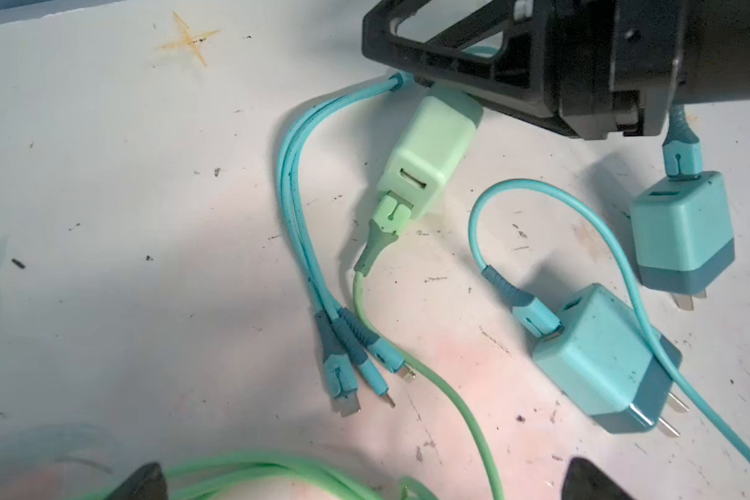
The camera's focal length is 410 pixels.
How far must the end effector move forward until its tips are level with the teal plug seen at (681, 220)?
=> About 11.0 cm.
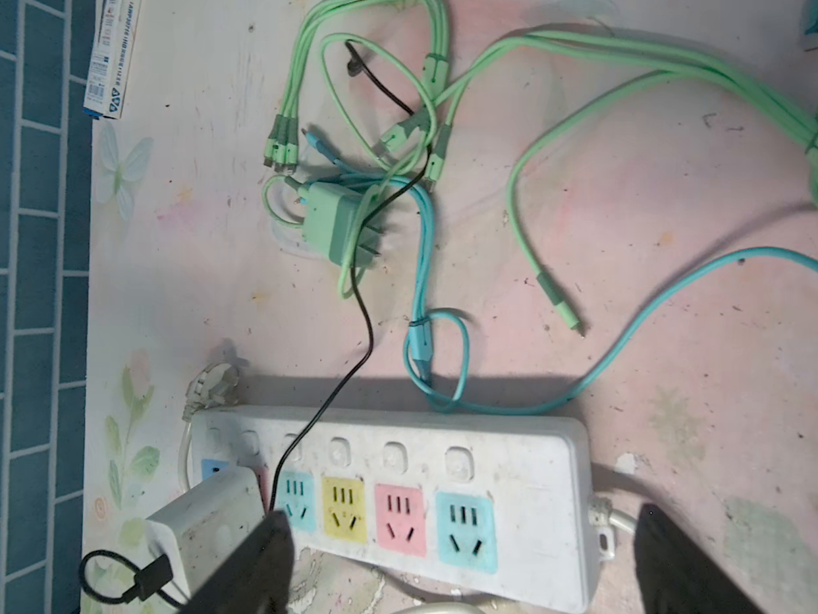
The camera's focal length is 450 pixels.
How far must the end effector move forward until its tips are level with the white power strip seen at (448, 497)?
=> About 10.0 cm.
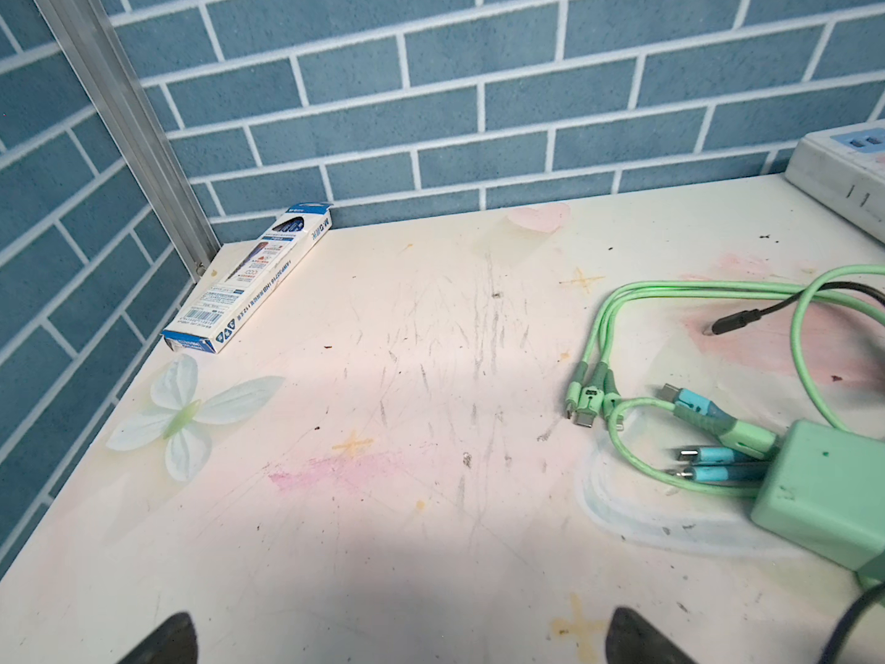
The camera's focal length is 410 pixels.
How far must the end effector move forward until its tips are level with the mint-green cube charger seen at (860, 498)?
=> About 5.2 cm.
